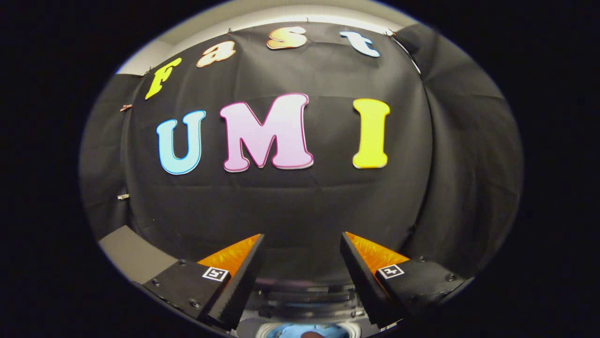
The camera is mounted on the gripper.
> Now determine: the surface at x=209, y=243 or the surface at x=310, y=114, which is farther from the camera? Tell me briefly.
The more distant is the surface at x=209, y=243.
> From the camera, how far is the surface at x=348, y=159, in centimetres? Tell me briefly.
The depth is 58.4 cm.
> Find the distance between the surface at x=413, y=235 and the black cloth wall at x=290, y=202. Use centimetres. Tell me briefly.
Looks like 74.8 cm.
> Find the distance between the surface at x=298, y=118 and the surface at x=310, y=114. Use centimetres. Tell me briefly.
Just about 4.6 cm.
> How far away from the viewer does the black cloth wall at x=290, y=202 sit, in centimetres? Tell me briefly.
Approximately 61.4 cm.
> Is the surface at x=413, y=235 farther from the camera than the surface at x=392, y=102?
yes
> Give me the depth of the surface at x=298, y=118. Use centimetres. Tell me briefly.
Looks like 54.3 cm.
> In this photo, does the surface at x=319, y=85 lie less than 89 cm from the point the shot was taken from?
yes
